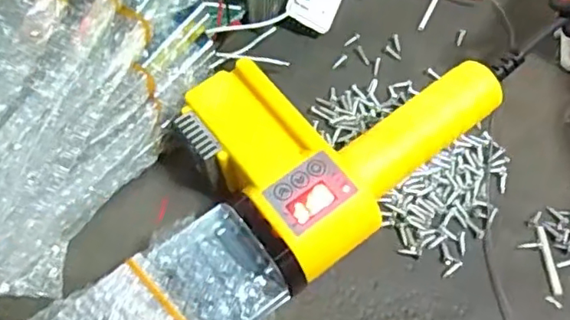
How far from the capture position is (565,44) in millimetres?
421

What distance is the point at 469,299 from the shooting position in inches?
12.26

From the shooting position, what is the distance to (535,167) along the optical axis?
0.363 metres

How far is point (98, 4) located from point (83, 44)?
1.7 cm

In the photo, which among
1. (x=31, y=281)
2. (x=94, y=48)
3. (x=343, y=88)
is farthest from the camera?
(x=343, y=88)

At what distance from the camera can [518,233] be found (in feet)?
1.107

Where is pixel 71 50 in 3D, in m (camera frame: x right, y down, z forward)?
(-0.087, -0.044, 0.234)

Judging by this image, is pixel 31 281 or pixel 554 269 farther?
pixel 554 269

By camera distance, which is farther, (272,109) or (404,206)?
(404,206)

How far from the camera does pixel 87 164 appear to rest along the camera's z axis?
290 mm

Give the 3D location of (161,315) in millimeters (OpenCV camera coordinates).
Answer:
(-58, 73, 271)

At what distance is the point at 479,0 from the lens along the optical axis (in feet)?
1.480

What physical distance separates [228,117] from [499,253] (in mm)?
172

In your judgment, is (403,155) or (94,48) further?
(403,155)

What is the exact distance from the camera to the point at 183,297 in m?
0.273

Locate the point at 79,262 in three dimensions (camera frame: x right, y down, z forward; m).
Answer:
(-0.109, 0.055, 0.304)

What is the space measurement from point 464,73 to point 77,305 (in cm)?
23.4

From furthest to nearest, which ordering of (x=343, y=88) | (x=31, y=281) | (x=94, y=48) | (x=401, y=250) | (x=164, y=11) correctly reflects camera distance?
(x=343, y=88) > (x=401, y=250) > (x=31, y=281) > (x=164, y=11) > (x=94, y=48)

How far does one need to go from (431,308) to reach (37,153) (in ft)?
0.691

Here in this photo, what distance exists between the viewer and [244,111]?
0.317 meters

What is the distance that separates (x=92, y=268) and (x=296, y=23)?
214 millimetres

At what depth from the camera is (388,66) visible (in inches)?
15.77

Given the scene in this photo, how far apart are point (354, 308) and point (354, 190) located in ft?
0.227
